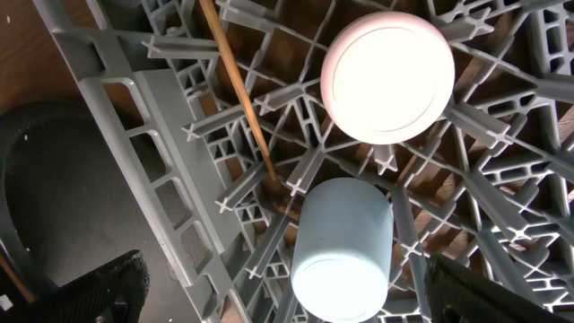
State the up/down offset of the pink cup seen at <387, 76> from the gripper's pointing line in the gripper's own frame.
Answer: 2.0 inches up
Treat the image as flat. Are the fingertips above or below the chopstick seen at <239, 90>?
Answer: below
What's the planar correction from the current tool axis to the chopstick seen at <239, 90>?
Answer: 1.5 inches left, then 1.0 inches up
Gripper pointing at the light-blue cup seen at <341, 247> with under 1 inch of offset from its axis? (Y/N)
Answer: N
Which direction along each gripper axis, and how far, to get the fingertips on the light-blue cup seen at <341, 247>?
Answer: 1.3 inches right, then 1.7 inches down, then 2.4 inches forward
